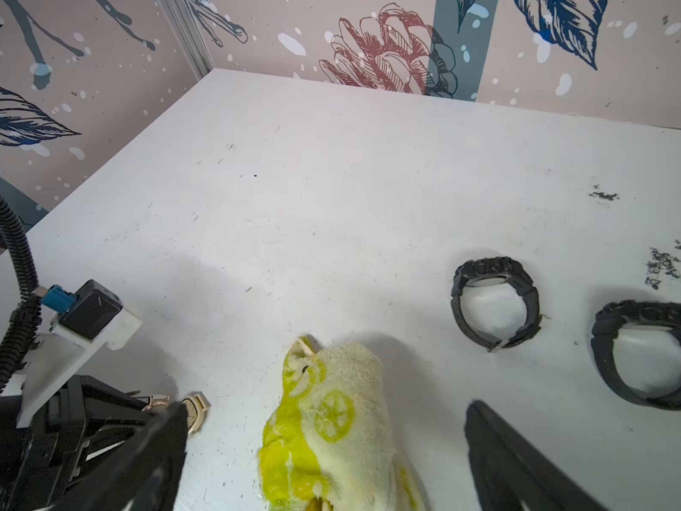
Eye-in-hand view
Between the crumpled yellow-green cloth at (332, 420) and pixel (613, 93), the object deeper in the scene is pixel (613, 93).
Of pixel (381, 429) and pixel (570, 87), the one sitting further away is pixel (570, 87).
The estimated distance from pixel (570, 87) to the crumpled yellow-green cloth at (332, 420) is 53.6 cm.
